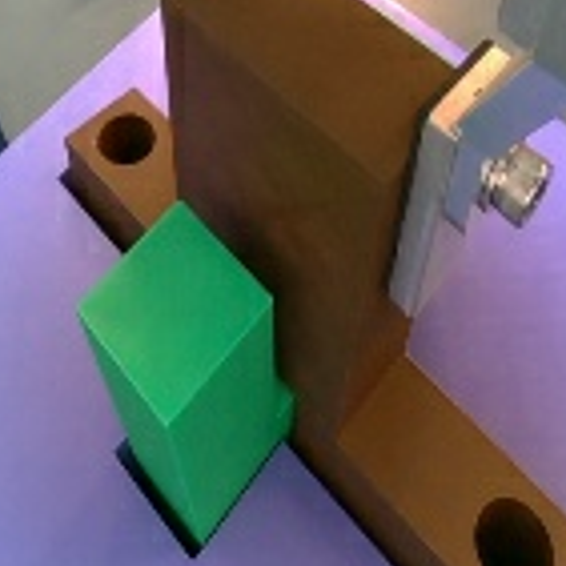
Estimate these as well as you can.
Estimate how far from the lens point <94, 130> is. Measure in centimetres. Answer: The camera is 22.1 cm from point <94, 130>.
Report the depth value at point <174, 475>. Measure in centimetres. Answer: Depth: 14.0 cm.
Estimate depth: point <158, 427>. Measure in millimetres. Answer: It's about 126 mm away.
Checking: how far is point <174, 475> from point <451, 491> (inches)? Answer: About 3.0 in, straight-line.
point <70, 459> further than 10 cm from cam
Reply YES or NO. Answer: YES
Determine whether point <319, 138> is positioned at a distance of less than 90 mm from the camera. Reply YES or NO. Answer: NO
